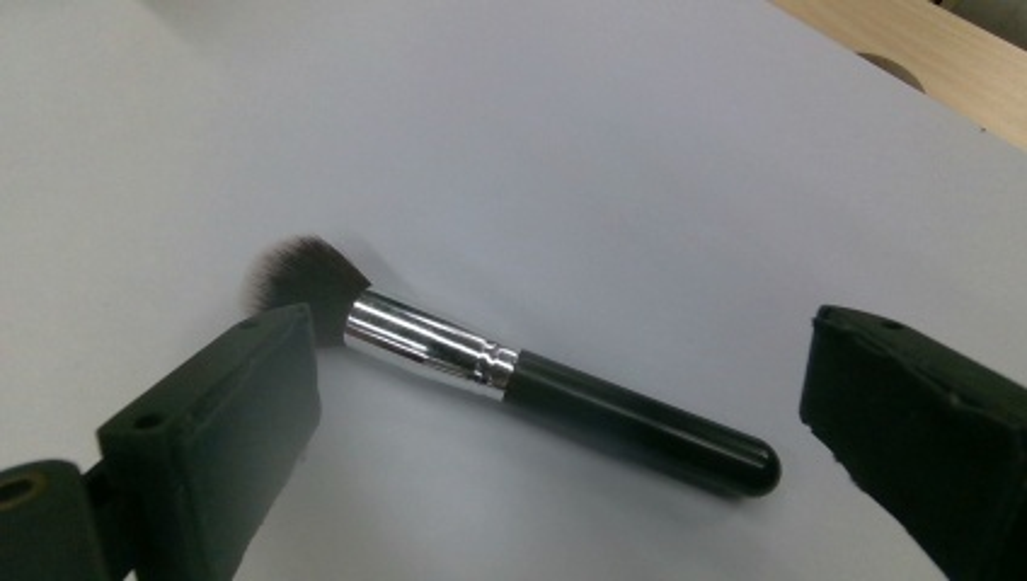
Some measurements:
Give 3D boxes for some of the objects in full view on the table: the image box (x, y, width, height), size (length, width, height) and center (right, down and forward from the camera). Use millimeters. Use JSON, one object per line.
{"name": "black makeup brush", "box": [254, 237, 526, 259], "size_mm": [153, 24, 25], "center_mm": [-1, 23, 153]}

